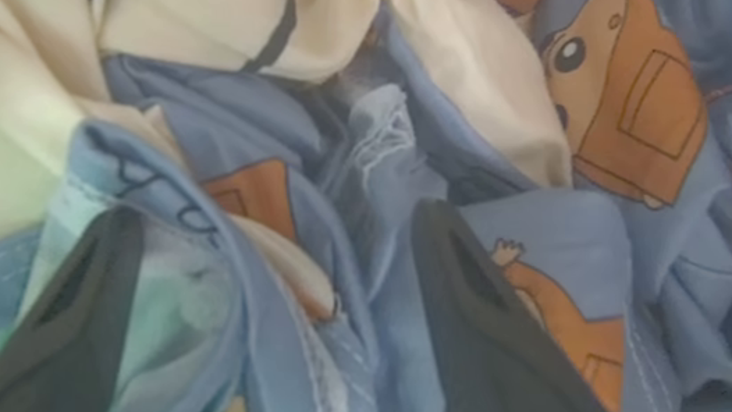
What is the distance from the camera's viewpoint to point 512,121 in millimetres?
123

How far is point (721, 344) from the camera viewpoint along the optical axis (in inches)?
5.68

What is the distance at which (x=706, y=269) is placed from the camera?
0.138 m

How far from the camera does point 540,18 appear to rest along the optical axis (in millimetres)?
150

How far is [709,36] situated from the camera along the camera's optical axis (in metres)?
0.143

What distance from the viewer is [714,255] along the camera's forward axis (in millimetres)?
137

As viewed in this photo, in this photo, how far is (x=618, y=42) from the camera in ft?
0.452

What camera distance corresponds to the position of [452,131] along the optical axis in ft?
0.404

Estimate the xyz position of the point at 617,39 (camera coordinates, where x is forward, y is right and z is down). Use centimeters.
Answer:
(13.8, 5.0, -3.3)

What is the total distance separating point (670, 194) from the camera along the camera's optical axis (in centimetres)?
13.1
